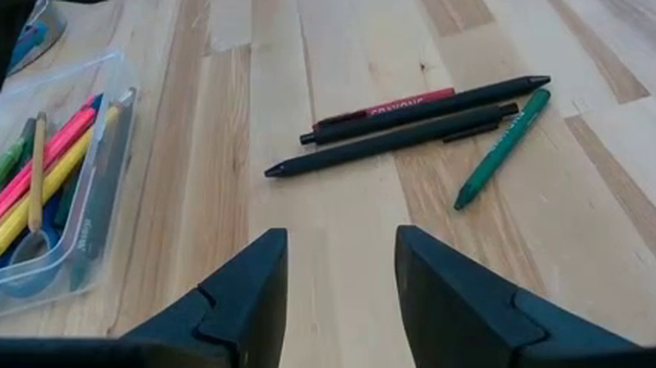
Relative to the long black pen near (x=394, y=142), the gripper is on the left.
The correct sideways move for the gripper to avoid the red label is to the left.
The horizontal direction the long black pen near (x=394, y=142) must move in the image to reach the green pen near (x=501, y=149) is right.
